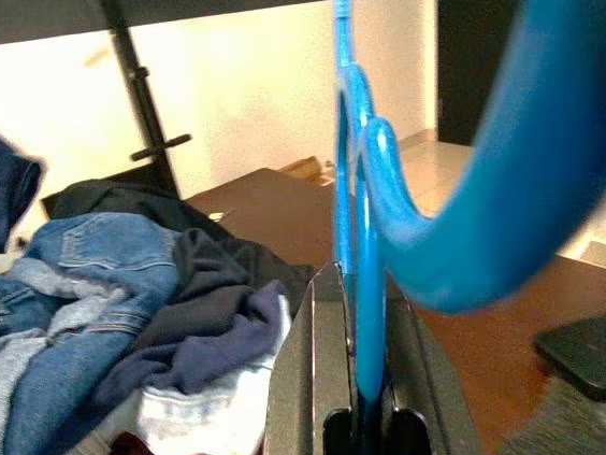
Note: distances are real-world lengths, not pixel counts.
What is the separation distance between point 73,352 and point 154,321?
0.05 metres

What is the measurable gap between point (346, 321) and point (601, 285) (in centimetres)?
47.7

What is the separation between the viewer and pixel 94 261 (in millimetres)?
326

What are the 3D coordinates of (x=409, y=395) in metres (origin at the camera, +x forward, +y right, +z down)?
(0.068, 0.017, 0.026)

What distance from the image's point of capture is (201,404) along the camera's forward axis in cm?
26.4

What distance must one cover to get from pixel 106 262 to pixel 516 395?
1.121 ft

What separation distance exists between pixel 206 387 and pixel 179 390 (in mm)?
18

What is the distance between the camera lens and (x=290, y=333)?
0.265 ft

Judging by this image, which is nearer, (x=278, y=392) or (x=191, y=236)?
(x=278, y=392)

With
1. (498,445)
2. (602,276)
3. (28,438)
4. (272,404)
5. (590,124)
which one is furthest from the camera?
(602,276)

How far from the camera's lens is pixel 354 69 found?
93mm

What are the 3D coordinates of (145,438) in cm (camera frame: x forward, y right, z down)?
(24.6, -8.7, 11.7)

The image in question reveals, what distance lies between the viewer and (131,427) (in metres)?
0.25

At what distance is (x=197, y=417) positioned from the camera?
258 mm

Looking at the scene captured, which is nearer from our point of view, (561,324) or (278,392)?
(278,392)

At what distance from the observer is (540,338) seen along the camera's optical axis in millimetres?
376

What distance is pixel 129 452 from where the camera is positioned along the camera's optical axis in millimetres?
250

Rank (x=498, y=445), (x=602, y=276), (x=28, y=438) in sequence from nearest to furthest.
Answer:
(x=28, y=438) < (x=498, y=445) < (x=602, y=276)

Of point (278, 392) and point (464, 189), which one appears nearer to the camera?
point (464, 189)

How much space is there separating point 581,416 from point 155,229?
355 millimetres

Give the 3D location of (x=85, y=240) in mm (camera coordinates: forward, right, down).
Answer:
(341, -168, 10)

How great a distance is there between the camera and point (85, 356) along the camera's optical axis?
0.25m

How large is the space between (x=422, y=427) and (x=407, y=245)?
0.03 m
